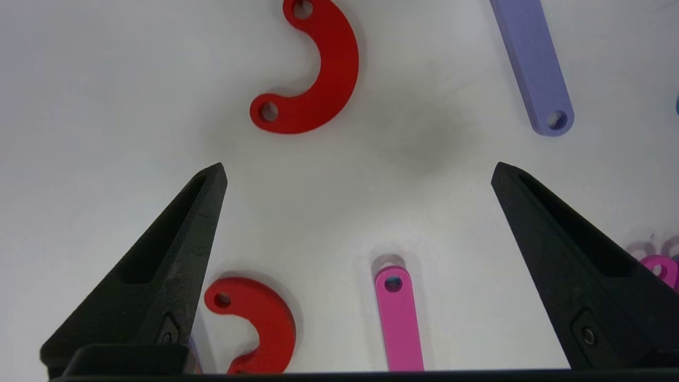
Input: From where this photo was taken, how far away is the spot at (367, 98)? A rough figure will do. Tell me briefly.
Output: Roughly 7 inches from the viewpoint.
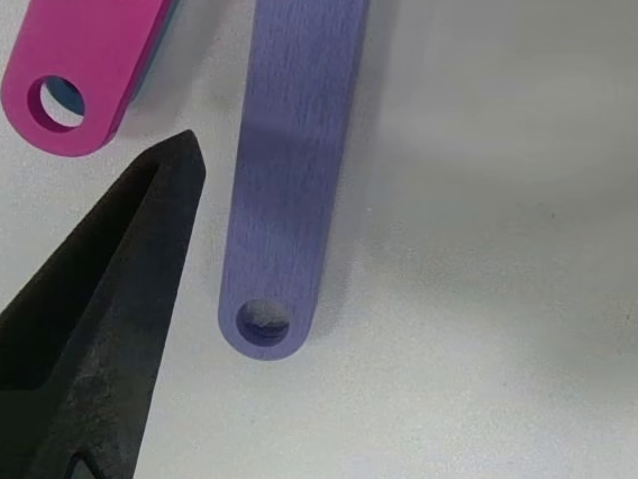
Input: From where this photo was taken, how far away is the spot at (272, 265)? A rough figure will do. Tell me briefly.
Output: Roughly 6 inches from the viewpoint.
